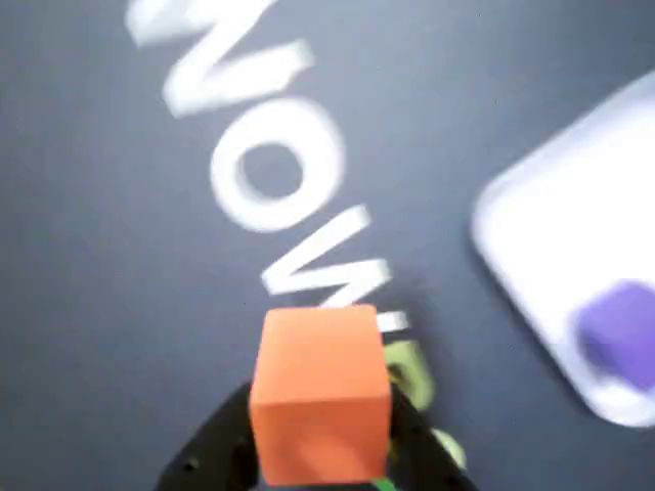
<question>What's the straight distance from the surface at <547, 328> over to the surface at <541, 266>? Roughly is fine.</question>
<answer>Around 3 cm.</answer>
